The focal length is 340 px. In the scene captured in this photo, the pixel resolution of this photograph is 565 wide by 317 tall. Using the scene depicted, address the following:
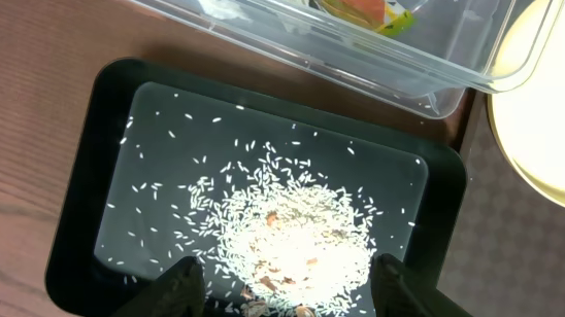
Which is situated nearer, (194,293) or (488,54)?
(194,293)

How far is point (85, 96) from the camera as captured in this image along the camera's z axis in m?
0.271

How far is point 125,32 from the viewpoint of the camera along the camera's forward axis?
26.8 cm

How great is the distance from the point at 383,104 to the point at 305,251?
135mm

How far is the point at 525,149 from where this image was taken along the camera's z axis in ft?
0.881

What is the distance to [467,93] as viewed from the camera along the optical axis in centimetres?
27.0

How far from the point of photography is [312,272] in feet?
0.896

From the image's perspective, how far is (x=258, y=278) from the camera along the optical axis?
27.3 cm

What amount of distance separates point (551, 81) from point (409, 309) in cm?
29.3

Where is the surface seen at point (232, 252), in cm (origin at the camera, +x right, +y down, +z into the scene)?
(-4.0, 7.6, 27.2)

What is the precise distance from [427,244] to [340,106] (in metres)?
0.128

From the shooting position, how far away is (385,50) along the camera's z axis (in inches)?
6.75

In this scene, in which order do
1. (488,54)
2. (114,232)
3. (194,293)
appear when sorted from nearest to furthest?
(194,293)
(488,54)
(114,232)

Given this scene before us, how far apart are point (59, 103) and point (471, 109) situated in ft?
1.102

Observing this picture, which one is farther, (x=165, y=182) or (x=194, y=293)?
(x=165, y=182)

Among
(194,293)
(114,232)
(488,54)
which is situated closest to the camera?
(194,293)

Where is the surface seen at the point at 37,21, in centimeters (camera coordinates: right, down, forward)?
(-19.9, -11.2, 26.9)

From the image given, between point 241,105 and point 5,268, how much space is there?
0.238m

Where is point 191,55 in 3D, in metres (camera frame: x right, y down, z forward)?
(-0.073, -0.083, 0.268)

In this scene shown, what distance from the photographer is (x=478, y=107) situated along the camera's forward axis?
0.268 meters

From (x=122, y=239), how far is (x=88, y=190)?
4.8 centimetres

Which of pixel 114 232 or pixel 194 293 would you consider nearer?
pixel 194 293

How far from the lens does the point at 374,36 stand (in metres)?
0.170
